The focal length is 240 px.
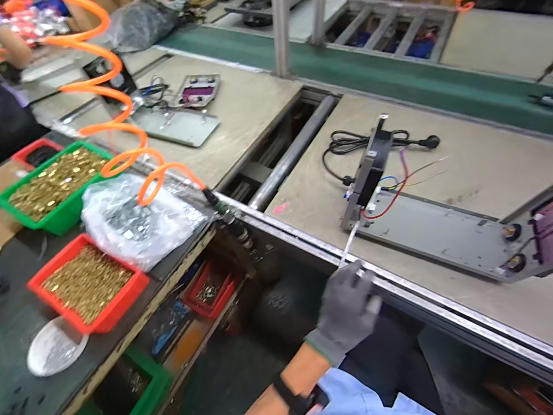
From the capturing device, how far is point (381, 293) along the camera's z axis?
20.89 inches

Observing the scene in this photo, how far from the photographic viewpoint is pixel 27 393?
43.2 cm

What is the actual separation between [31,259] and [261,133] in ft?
2.380

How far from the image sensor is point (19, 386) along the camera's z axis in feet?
1.421

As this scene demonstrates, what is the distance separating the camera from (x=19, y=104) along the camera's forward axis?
0.878 m

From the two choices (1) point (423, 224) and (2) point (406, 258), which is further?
(1) point (423, 224)

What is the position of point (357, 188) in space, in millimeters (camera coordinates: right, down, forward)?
(153, -36, 447)

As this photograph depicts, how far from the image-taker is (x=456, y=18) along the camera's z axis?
129.2cm

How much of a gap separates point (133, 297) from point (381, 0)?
204.9 centimetres

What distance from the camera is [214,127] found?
32.19 inches

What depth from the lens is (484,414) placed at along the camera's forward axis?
95.7cm

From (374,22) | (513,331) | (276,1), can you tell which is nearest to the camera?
(513,331)

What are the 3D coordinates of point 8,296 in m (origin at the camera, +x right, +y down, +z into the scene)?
(-0.619, 0.205, 0.546)

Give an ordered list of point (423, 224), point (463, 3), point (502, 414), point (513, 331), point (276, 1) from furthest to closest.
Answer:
point (463, 3)
point (502, 414)
point (276, 1)
point (423, 224)
point (513, 331)

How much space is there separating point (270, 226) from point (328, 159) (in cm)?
27.5

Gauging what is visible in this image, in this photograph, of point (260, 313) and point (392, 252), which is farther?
point (260, 313)

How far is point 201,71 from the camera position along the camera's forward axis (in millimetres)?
1077

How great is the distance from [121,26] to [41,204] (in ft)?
3.593

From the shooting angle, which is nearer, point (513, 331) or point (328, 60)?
point (513, 331)

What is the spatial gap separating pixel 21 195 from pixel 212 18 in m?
1.399

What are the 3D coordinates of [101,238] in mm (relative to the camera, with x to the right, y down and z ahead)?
(-367, 64, 496)

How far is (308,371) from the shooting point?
38.3 cm

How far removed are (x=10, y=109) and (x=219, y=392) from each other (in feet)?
4.664
